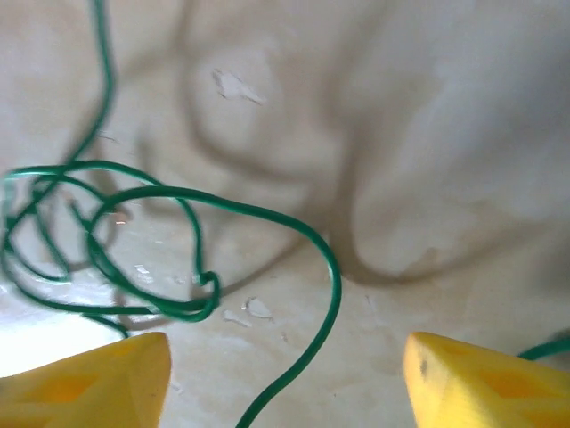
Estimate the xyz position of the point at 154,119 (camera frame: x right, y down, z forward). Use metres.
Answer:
(-0.042, -0.032, 0.113)

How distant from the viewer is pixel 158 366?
86 mm

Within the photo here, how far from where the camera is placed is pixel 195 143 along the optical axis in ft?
0.364

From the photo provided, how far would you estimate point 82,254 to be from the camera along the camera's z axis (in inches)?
5.47

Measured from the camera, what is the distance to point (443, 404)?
0.073m

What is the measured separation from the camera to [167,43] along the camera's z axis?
10.5 centimetres

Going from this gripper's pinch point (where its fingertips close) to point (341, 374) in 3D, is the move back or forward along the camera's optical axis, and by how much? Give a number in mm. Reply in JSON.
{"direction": "forward", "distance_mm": 24}

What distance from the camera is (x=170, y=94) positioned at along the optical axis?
109 millimetres

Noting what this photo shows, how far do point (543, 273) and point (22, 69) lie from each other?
0.582 feet

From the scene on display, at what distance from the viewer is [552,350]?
3.65 inches

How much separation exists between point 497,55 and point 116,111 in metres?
0.112

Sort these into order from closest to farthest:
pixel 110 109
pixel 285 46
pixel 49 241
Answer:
1. pixel 285 46
2. pixel 110 109
3. pixel 49 241

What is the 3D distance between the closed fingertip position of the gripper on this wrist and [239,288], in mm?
34

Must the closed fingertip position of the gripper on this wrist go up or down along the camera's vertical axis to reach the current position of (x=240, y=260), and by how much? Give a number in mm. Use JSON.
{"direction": "up", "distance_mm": 21}

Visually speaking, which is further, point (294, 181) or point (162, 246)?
point (162, 246)

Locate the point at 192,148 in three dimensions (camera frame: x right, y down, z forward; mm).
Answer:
(-29, -22, 112)

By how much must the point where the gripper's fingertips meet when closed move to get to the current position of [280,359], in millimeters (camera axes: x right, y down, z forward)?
(-2, 15, 30)

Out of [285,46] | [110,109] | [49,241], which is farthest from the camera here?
[49,241]

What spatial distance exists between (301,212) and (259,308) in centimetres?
3.8

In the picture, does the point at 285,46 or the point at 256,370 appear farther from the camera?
the point at 256,370

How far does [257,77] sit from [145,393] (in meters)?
0.086

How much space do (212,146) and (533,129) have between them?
0.283 ft

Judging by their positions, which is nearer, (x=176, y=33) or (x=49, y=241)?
(x=176, y=33)

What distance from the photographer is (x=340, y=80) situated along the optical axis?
0.093 m

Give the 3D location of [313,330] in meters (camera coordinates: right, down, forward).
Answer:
(0.010, 0.037, 0.116)

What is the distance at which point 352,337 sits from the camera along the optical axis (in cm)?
11.3

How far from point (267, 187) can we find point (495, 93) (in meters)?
0.064
